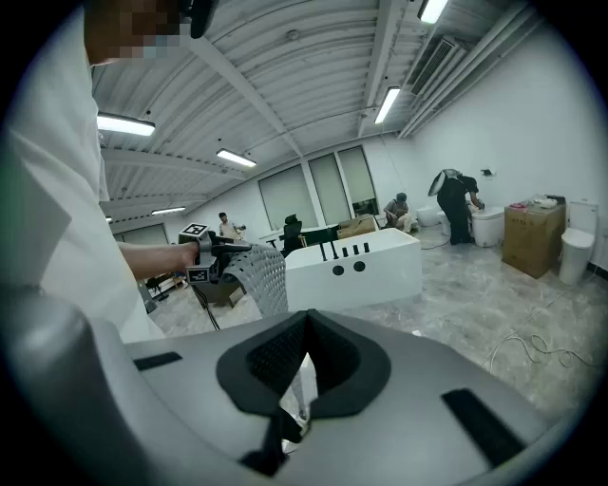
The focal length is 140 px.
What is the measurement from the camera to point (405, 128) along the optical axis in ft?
8.433

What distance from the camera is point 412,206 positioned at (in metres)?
3.464

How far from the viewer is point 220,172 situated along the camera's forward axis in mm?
3015

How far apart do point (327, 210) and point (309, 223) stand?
67.4 centimetres

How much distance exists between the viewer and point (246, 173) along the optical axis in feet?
13.179

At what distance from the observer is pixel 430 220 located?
2.754 metres

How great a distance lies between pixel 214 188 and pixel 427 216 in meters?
6.337

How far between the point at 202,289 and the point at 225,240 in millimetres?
2325

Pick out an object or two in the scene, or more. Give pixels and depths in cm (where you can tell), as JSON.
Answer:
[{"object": "bathtub", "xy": [351, 265], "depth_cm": 125.3}, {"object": "cardboard box", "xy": [527, 236]}, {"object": "hanging mat", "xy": [256, 275], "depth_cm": 35.5}]

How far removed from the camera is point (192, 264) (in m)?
0.271

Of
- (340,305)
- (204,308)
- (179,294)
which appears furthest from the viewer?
(179,294)

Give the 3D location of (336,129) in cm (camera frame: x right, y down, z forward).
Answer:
(72.7, -277.5, 297.4)

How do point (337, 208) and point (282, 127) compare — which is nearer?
point (282, 127)

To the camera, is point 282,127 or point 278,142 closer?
point 282,127

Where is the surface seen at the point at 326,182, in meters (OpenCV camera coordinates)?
(0.556, -1.731, 3.987)

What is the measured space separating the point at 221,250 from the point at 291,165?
14.294ft

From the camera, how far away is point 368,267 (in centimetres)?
122.2

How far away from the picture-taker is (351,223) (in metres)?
3.274
